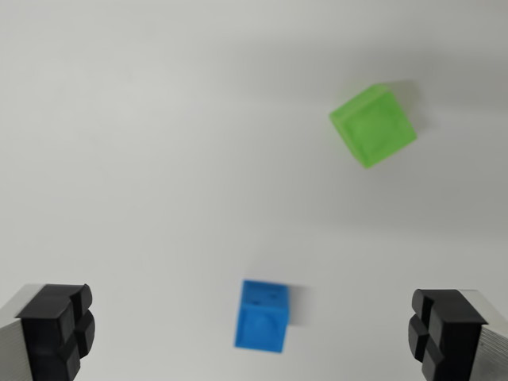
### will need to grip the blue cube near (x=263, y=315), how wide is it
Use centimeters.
5.6 cm

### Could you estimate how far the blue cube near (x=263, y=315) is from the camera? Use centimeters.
43.6 cm

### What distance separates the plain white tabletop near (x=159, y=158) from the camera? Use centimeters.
43.6 cm

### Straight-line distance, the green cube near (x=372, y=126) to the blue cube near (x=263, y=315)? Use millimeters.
228 mm

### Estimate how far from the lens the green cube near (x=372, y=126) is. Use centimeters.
37.4 cm

